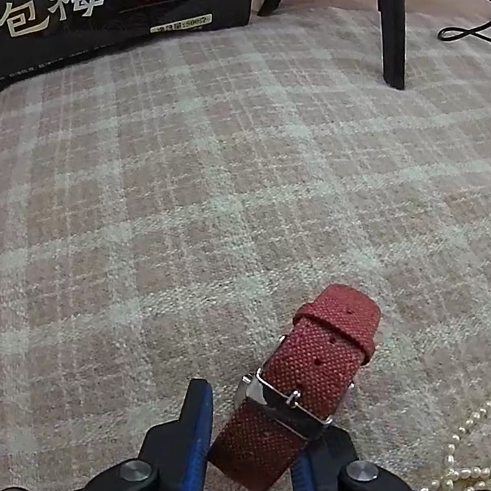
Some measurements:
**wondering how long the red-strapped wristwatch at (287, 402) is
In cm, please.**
5.7cm

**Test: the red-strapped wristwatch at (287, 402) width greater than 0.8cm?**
yep

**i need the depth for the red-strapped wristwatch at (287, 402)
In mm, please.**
88mm

